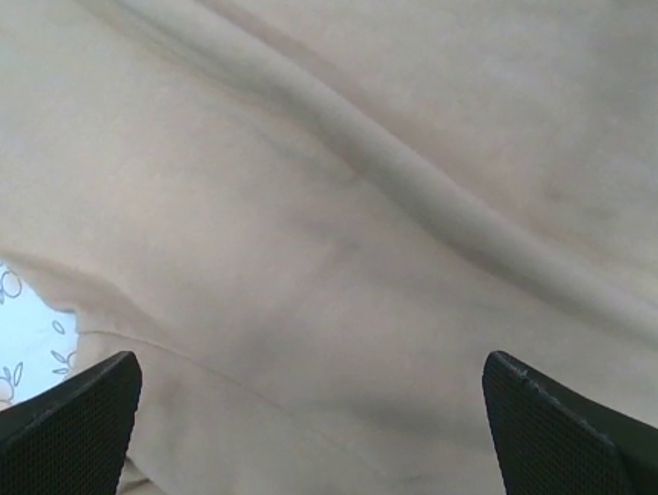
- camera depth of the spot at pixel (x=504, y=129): 0.180 metres
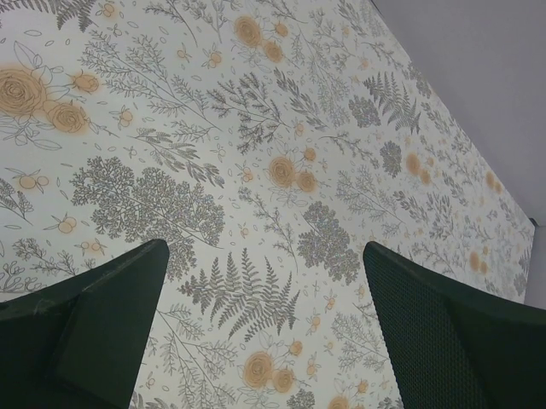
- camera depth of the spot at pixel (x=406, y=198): 0.566 metres
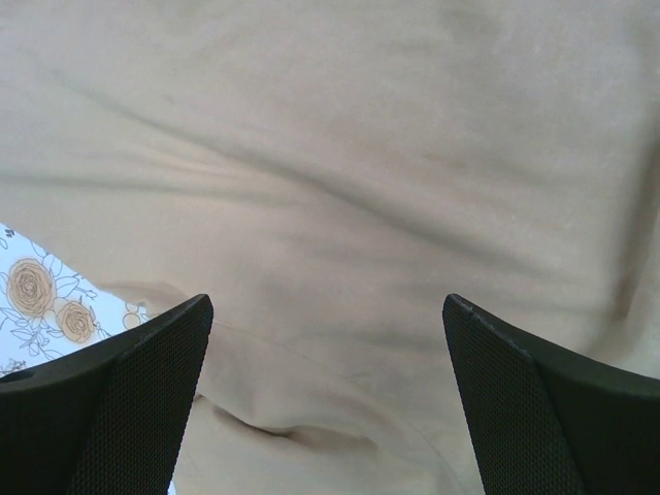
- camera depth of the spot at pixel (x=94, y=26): 0.234 metres
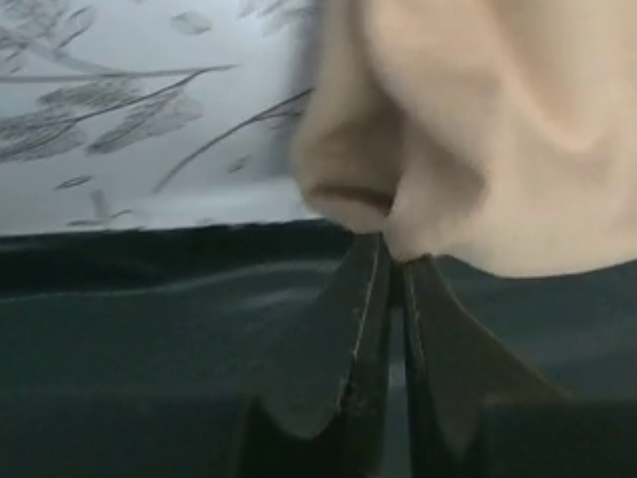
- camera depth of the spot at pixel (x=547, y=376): 0.280 metres
